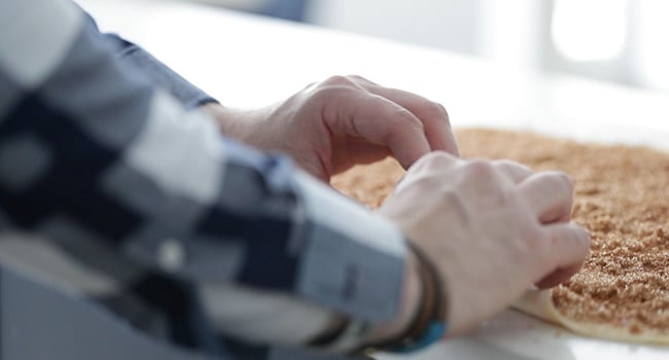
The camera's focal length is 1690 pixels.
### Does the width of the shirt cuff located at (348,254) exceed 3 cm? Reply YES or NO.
YES

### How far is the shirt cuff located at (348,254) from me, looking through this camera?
about 107.7 cm

